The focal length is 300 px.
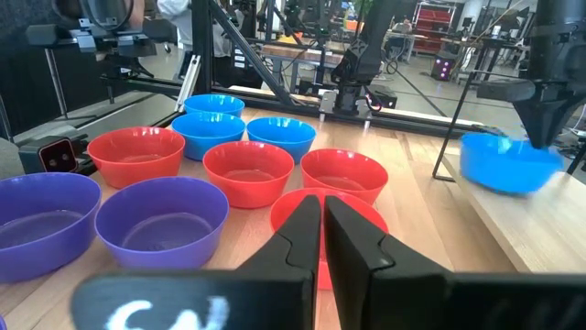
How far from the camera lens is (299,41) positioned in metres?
1.67

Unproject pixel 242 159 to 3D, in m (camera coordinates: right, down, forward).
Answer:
(-0.074, -0.007, 0.424)

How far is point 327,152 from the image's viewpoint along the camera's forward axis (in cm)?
42.8

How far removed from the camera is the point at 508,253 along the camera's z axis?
0.28m

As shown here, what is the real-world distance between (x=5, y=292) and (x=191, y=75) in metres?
0.51

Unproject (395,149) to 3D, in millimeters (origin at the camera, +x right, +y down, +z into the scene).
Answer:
(195, -29, 568)

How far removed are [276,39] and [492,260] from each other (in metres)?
1.65

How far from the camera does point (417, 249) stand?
1.076 feet

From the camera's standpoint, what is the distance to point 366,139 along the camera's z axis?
60.1cm

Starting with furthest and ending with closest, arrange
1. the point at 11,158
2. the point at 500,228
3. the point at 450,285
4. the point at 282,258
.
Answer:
the point at 11,158, the point at 500,228, the point at 282,258, the point at 450,285

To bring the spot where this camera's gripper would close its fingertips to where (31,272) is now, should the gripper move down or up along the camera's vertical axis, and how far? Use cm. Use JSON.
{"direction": "down", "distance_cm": 6.9}

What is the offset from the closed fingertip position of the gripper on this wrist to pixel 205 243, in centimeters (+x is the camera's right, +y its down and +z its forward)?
(-8.6, 4.8, 14.3)

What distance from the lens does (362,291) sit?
0.216 feet

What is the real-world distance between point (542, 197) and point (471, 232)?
10.2 centimetres

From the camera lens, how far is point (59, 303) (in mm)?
231

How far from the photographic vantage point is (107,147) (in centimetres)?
38.3

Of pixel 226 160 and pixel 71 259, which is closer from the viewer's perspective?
pixel 71 259

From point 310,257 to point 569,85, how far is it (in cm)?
45.1

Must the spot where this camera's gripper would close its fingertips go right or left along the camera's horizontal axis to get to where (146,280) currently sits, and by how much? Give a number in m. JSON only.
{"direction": "left", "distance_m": 0.027}

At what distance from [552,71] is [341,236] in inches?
16.88

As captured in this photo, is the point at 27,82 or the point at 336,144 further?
the point at 27,82

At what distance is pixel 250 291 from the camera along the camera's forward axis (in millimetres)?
33

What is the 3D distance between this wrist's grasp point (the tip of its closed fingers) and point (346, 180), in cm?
33.2

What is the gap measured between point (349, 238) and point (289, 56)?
1673mm

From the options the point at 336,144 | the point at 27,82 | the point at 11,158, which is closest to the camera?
the point at 11,158

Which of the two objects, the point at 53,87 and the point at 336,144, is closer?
the point at 336,144

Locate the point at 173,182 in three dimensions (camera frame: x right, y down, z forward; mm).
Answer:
(-129, 19, 317)
